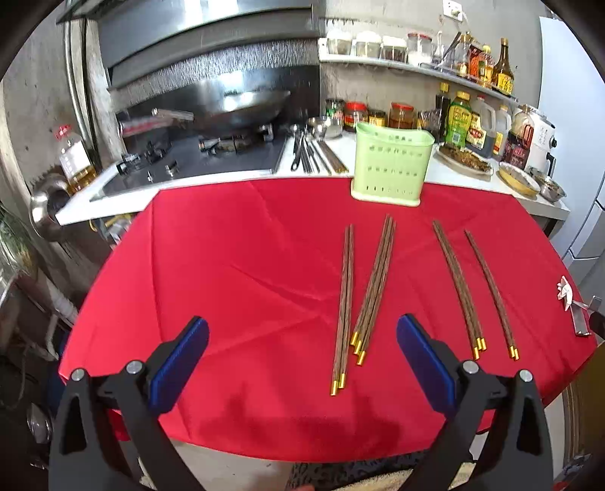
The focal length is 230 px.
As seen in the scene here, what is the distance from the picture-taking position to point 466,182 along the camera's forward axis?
1.659ft

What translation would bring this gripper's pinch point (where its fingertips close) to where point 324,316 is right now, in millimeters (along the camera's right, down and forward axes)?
(26, 38, 137)

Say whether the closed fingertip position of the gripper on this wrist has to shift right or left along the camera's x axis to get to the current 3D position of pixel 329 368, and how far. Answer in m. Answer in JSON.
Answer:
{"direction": "right", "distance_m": 0.030}

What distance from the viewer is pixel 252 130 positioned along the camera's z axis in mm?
605

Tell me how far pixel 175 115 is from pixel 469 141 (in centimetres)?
103.5

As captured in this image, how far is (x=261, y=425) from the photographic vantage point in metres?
0.18

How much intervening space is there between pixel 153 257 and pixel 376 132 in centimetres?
47.6

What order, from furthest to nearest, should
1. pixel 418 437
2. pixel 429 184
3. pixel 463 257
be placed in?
pixel 429 184 > pixel 463 257 > pixel 418 437

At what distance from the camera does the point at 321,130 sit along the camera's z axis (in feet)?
2.20

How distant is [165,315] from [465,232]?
51.4 cm

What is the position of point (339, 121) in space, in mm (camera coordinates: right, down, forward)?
(128, -451, 693)

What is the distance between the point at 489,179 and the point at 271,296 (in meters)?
0.72

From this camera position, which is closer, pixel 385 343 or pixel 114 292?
pixel 385 343

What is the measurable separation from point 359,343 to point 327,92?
83.4 centimetres

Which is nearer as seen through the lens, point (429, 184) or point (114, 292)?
point (114, 292)

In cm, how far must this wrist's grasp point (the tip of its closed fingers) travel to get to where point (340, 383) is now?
12.9

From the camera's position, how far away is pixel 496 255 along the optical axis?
31.6 cm

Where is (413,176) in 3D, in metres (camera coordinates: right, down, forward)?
(0.205, -0.143, 0.376)

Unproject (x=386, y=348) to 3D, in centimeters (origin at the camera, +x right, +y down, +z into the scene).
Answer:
(9.4, 10.5, 23.4)

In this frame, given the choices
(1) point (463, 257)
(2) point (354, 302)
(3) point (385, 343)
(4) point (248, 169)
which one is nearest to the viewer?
(3) point (385, 343)

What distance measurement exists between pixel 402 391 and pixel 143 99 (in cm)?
123.6

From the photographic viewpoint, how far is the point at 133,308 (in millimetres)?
275

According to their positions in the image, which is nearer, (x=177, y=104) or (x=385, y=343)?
(x=385, y=343)

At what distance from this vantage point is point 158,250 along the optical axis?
0.36m

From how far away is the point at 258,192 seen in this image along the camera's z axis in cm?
46.2

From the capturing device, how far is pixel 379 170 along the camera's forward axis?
383 mm

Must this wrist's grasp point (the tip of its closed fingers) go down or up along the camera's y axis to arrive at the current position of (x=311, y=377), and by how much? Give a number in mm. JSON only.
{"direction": "down", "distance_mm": 93}
